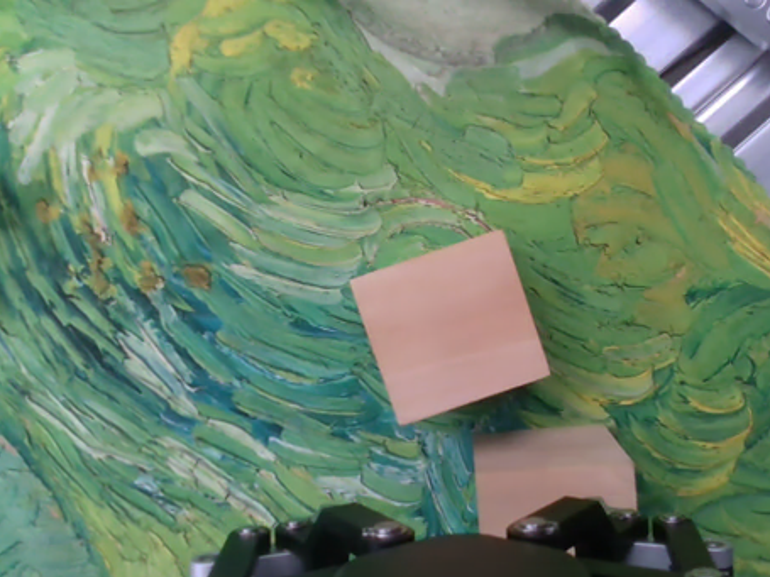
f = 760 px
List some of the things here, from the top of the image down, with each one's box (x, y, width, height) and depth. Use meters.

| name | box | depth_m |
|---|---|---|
| wooden cube | [350, 232, 198, 193] | 0.282 |
| wooden cube | [474, 426, 164, 110] | 0.289 |

